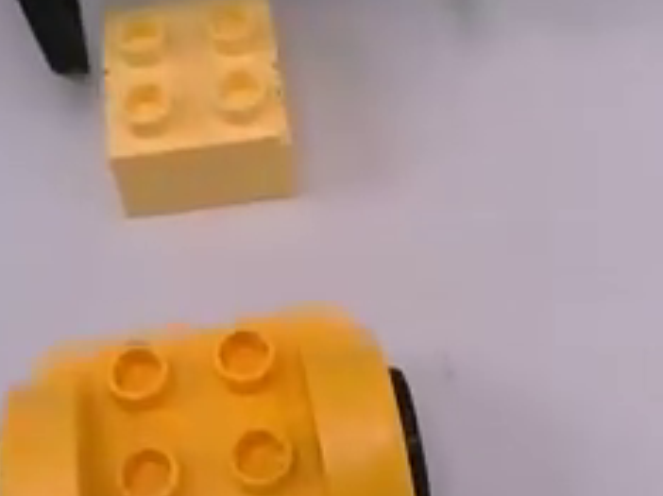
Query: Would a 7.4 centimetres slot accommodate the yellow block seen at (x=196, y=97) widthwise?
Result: yep
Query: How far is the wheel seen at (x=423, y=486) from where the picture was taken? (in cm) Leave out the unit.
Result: 16.2
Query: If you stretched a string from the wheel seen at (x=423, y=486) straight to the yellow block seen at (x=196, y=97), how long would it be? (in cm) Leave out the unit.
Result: 7.9
